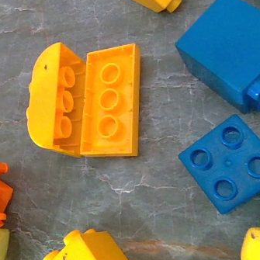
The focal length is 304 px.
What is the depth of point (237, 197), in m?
0.123
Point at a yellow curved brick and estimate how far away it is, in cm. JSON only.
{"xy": [48, 100], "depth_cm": 17.2}
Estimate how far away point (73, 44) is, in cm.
21.4
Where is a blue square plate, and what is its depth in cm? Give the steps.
Position in the image: (234, 163)
Opposite edges: (210, 132), (256, 194)
Span in pixels = sqrt((256 - 210)^2 + (194 - 132)^2) = 77 px
Actual span: about 3.1 cm
Distance = focal length * actual span / span in pixels = 304 * 3.1 / 77 = 12.2 cm
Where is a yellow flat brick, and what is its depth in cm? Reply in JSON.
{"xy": [109, 100], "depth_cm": 17.7}
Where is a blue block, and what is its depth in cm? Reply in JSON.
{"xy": [237, 50], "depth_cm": 12.6}
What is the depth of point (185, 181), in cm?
15.4
